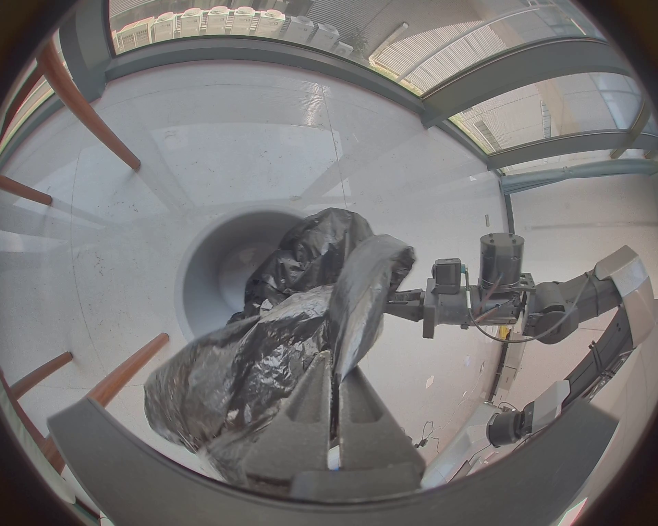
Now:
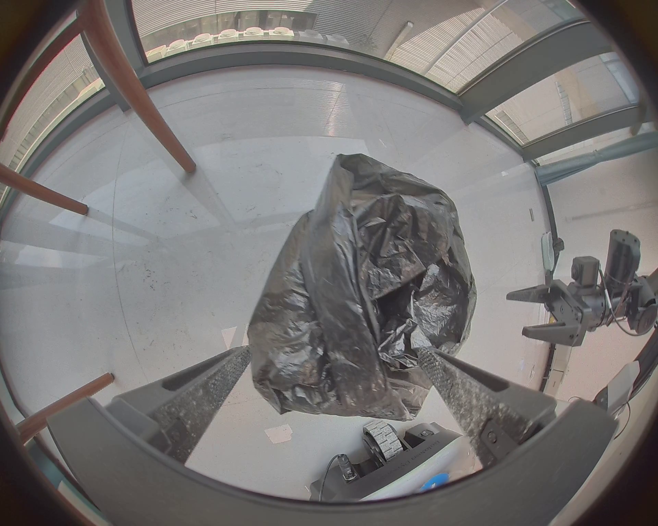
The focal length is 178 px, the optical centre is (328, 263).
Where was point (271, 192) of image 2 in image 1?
[204, 188]
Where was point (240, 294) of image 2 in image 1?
[170, 281]
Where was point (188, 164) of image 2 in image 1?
[134, 162]
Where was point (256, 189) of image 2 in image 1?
[190, 185]
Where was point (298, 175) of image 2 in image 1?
[230, 172]
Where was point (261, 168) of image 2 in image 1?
[197, 165]
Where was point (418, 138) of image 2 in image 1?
[367, 139]
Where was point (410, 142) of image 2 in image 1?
[355, 142]
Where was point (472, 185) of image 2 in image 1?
[420, 189]
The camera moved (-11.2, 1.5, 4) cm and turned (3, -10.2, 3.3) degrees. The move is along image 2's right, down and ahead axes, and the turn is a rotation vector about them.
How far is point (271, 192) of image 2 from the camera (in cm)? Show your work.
In image 1: (204, 188)
Lens distortion: too large to triangulate
Depth ~ 36.7 cm
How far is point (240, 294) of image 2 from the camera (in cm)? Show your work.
In image 1: (170, 281)
Lens distortion: too large to triangulate
Depth ~ 33.7 cm
